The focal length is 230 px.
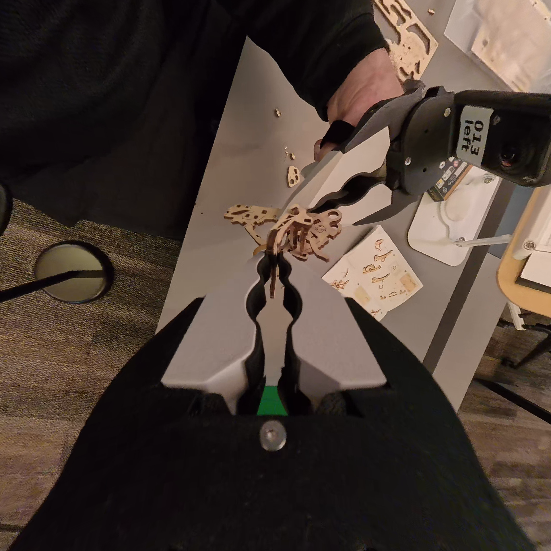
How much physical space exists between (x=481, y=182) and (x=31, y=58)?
2.214 feet

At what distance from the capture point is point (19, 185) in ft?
0.99

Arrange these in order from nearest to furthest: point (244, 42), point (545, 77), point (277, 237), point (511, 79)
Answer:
point (277, 237) → point (244, 42) → point (545, 77) → point (511, 79)

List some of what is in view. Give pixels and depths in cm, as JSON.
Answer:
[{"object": "model", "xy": [316, 235], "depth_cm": 16.3}, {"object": "parts card", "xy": [372, 277], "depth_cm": 44.7}, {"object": "wooden scrap", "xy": [293, 176], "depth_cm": 37.8}, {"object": "punched-out wood sheet", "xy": [408, 36], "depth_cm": 38.4}]

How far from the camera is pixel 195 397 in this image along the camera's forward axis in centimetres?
6.0

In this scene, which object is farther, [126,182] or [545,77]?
[545,77]

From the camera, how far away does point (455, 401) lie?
0.60 meters

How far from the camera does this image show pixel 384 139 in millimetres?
172

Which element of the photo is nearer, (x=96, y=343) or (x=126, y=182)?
(x=126, y=182)

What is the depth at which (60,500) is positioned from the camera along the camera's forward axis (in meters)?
0.04

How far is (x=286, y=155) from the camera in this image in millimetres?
372

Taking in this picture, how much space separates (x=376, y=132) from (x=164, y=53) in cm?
31.1

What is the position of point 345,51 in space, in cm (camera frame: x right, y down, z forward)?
(6.1, -19.8, 20.4)

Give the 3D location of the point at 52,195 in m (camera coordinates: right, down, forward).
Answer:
(-0.312, -0.112, 0.324)

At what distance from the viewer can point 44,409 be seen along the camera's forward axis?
95.8cm

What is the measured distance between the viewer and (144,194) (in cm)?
34.5

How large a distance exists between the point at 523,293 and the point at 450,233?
0.20m

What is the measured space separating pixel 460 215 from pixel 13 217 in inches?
53.41
